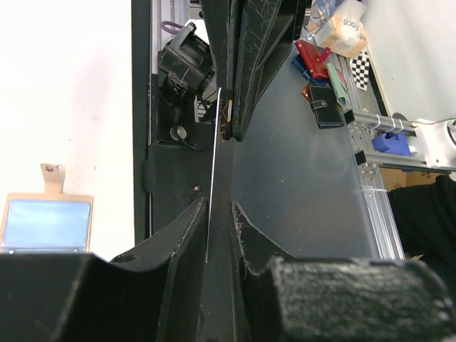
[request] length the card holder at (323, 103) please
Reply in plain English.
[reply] Along its longest axis, the card holder at (323, 103) measures 108 mm.
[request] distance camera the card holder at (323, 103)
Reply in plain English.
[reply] From the viewpoint of this photo, the card holder at (323, 103) is 672 mm away.
